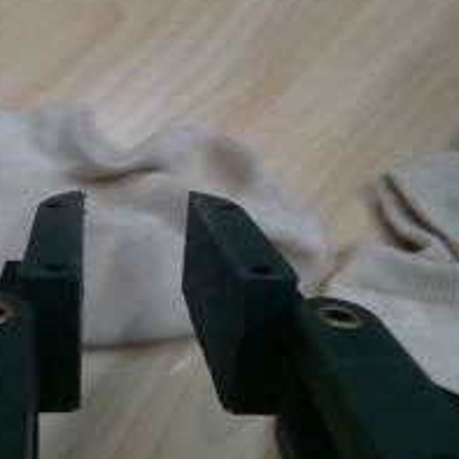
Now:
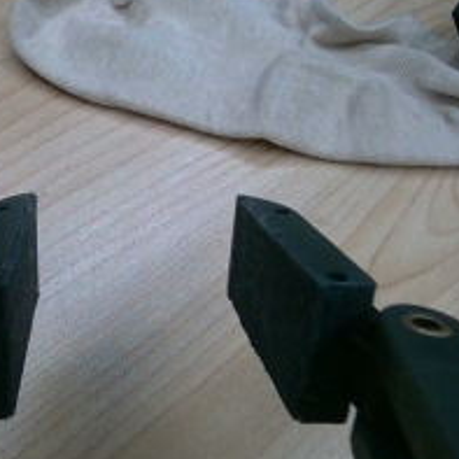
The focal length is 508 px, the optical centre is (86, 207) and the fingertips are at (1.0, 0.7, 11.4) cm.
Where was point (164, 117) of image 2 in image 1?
out of view
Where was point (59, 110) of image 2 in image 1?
out of view
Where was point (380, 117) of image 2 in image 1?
[148, 280]
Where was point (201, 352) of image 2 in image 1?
out of view
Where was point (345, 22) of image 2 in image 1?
[109, 143]
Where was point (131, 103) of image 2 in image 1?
out of view
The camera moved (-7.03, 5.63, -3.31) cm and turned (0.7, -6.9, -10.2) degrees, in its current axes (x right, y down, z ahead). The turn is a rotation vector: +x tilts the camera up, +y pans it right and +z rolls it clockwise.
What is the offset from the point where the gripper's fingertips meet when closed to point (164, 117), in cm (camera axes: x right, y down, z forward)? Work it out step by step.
Match in image 1: out of view, so can't triangulate
Estimated depth ≈ 17.4 cm
Right of the camera = (x - centre x) · depth / focal length = (164 - 86) · 17.4 / 508 = 2.7 cm
Down from the camera = (y - centre y) · depth / focal length = (117 - 207) · 17.4 / 508 = -3.1 cm
Offset = (right, down, depth) - fingertips = (2.7, -3.1, 17.4) - (1.0, 0.7, 11.4) = (1.7, -3.8, 6.0) cm
Between the fingers? no
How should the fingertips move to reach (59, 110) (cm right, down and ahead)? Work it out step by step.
Match in image 1: out of view, so can't triangulate
Estimated depth ≈ 17.6 cm
Right of the camera = (x - centre x) · depth / focal length = (59 - 86) · 17.6 / 508 = -0.9 cm
Down from the camera = (y - centre y) · depth / focal length = (110 - 207) · 17.6 / 508 = -3.4 cm
Offset = (right, down, depth) - fingertips = (-0.9, -3.4, 17.6) - (1.0, 0.7, 11.4) = (-1.9, -4.1, 6.2) cm
Between the fingers? no
